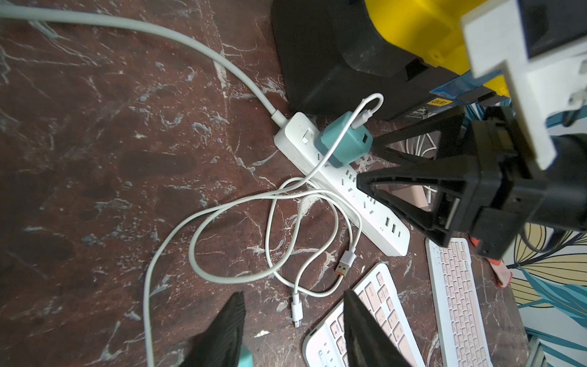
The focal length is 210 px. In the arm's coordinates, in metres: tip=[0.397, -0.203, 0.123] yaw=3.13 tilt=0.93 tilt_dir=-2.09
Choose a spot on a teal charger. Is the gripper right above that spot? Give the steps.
Teal charger: at (353, 147)
Where the gripper would land: (231, 278)
Error right in the image ~ 0.093 m
Error up in the image ~ 0.111 m
Image right, in the arm's axes = (cos(yaw), sin(yaw)) = (cos(3.13), sin(3.13)) = (-1.000, 0.012)
Image up, in the arm's axes = (-sin(yaw), cos(yaw)) = (-0.012, -1.000)
Move = error right * image right + error up * image up = 0.093 * (-1.000, 0.012) + 0.111 * (-0.012, -1.000) = (-0.094, -0.110) m
Target = tip + move = (0.397, -0.203) + (-0.094, -0.110) = (0.303, -0.313) m
Distance to move = sqrt((-0.094)**2 + (-0.110)**2) = 0.145 m
Lined up (within 0.02 m)? 0.145 >= 0.02, so no
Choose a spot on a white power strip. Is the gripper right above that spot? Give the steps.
White power strip: at (386, 231)
Where the gripper would land: (231, 278)
Error right in the image ~ 0.187 m
Error up in the image ~ 0.041 m
Image right, in the arm's axes = (cos(yaw), sin(yaw)) = (cos(3.13), sin(3.13)) = (-1.000, 0.012)
Image up, in the arm's axes = (-sin(yaw), cos(yaw)) = (-0.012, -1.000)
Move = error right * image right + error up * image up = 0.187 * (-1.000, 0.012) + 0.041 * (-0.012, -1.000) = (-0.187, -0.039) m
Target = tip + move = (0.397, -0.203) + (-0.187, -0.039) = (0.210, -0.242) m
Distance to move = sqrt((-0.187)**2 + (-0.039)**2) = 0.191 m
Lined up (within 0.02 m)? 0.191 >= 0.02, so no
